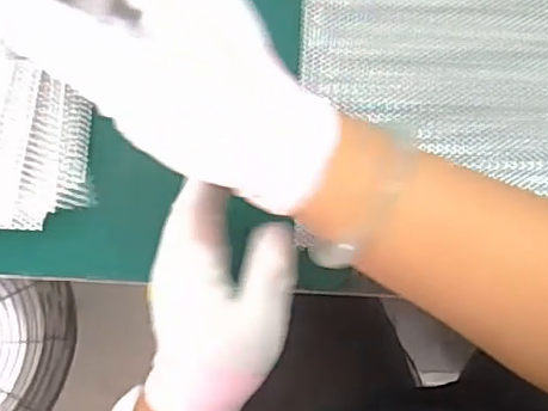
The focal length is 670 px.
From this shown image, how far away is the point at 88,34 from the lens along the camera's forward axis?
0.267 metres

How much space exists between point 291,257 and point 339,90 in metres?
0.159

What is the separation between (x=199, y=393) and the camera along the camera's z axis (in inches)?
14.98

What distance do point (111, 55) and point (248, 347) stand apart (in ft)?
0.591

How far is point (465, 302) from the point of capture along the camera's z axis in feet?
1.001

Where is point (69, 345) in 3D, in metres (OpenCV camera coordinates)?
(-0.305, 0.218, 1.101)

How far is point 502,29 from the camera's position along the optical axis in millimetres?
480

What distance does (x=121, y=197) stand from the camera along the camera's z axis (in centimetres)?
50.0

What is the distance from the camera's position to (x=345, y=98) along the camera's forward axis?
0.478 metres

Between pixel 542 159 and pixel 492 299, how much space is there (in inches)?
7.89

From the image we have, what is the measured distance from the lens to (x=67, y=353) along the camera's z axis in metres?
1.100

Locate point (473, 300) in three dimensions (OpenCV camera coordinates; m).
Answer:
(0.094, 0.045, 0.303)

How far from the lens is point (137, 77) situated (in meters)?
0.275

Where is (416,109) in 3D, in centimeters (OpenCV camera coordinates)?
(10.4, -7.0, 47.7)

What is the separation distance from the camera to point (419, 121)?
475mm
